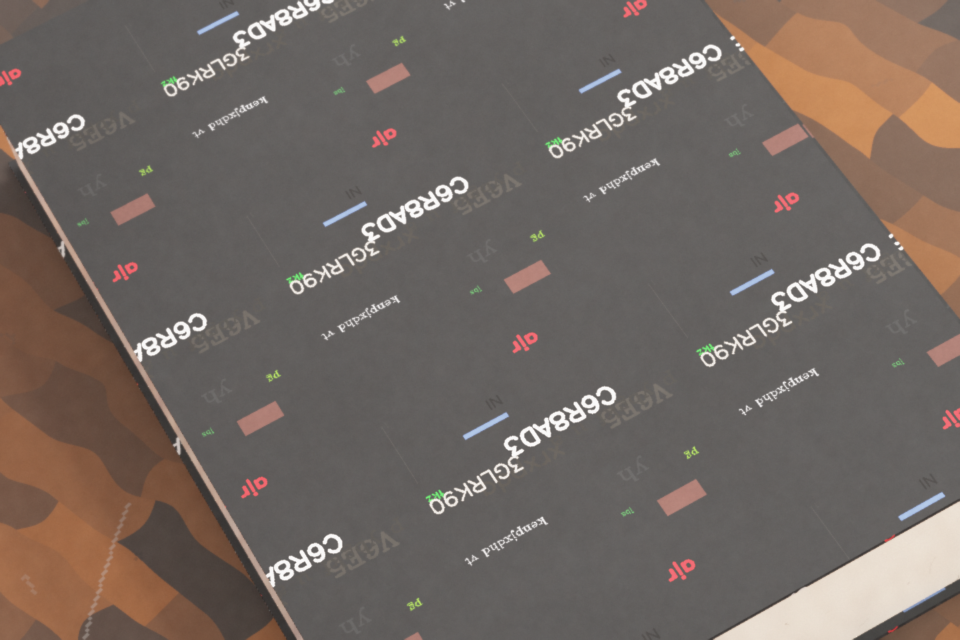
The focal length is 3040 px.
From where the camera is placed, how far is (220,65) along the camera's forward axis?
56.2 centimetres

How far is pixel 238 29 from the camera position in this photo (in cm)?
56.6

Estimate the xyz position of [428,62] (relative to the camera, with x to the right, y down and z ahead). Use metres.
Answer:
(-0.009, -0.047, 0.556)

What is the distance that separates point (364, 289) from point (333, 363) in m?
0.016

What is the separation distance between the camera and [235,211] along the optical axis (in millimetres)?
543

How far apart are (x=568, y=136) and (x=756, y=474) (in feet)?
0.256

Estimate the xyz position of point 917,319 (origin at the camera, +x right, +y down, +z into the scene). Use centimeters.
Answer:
(7.4, 0.0, 51.2)

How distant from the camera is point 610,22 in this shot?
55.5 cm

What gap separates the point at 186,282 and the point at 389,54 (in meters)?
0.059

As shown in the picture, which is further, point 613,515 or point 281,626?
point 281,626

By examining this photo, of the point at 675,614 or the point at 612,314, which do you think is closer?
the point at 675,614

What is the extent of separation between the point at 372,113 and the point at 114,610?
0.100 metres

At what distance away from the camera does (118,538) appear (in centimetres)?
54.7

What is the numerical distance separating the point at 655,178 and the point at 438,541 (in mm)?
80

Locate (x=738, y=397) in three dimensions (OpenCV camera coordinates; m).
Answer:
(0.043, 0.013, 0.508)

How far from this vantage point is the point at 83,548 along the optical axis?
21.54 inches

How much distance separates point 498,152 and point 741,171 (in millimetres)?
44

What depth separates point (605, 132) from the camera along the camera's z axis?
1.778 feet

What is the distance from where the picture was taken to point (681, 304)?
20.46 inches

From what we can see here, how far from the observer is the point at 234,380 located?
0.523m
